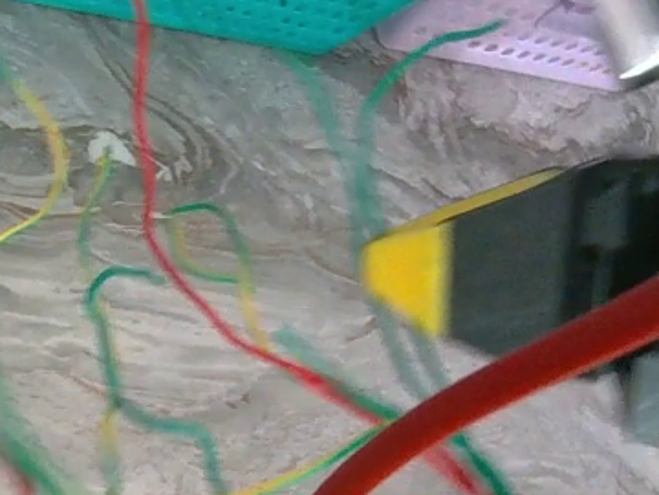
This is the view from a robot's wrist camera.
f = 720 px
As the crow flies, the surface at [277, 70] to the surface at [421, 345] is 16.8 centimetres.
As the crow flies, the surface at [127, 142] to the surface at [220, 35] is 8.9 centimetres.
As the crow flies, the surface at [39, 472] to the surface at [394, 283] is 14.5 centimetres.
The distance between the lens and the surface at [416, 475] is 33.9 centimetres.
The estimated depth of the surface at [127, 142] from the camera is 32.9 centimetres.
